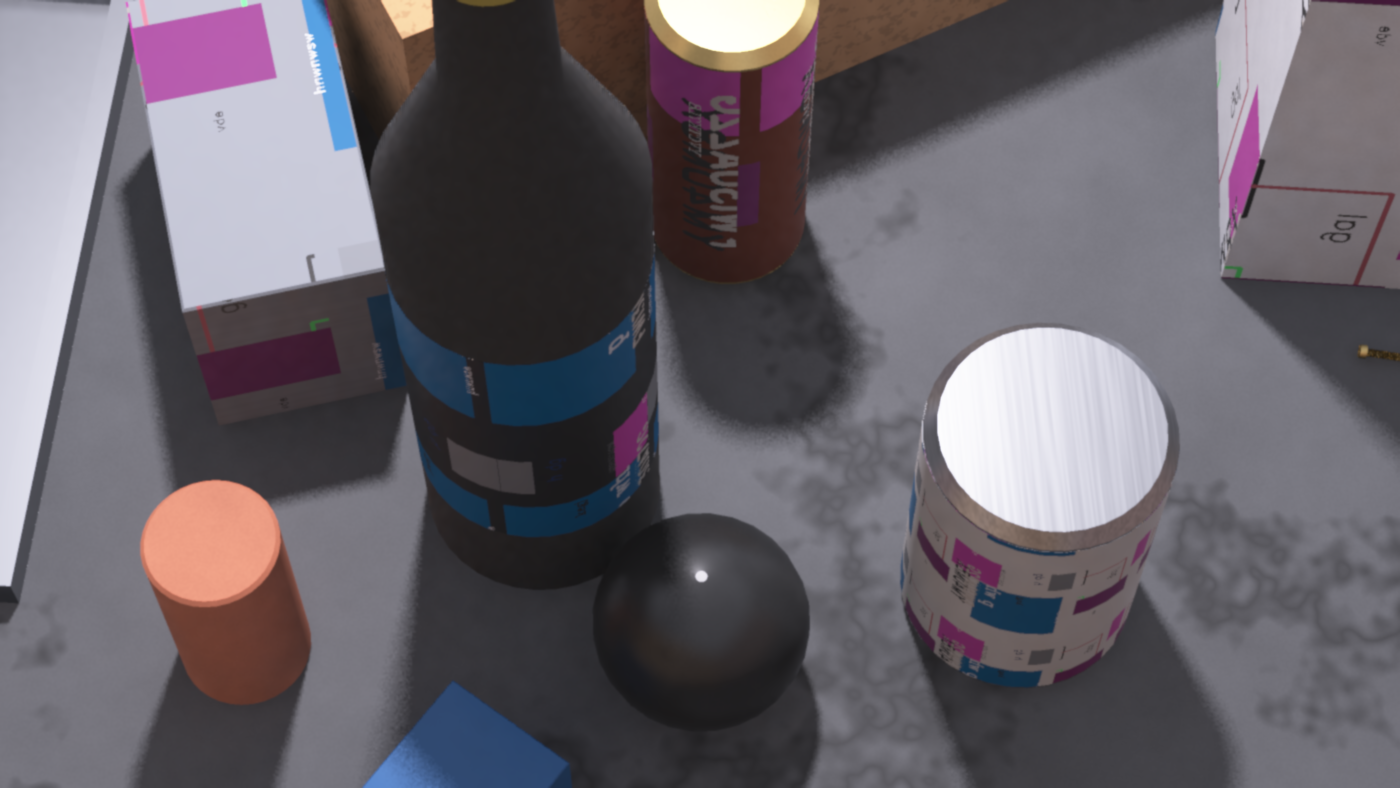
- What depth would a depth sensor at the camera report for the can at [1035, 502]?
- About 79.6 centimeters.
- Could you check if the cylinder at [227, 591] is closer to the camera than 40 centimeters?
- no
- When you look at this photo, can you tell me which of the two, the spot at pixel [1139, 194] or the ball at [701, 622], is positioned farther away from the camera that took it?
- The more distant is the spot at pixel [1139, 194].
- Say the depth of the spot at pixel [19, 144].
- 98.0 centimeters from the camera.
- Is the spot at pixel [340, 138] out past 36 centimeters from the camera?
- yes
- Work out how far the spot at pixel [665, 786] is from the camera's viewpoint.
- Roughly 87.2 centimeters from the viewpoint.
- is the spot at pixel [772, 119] further away than 200 centimeters from cam
- no
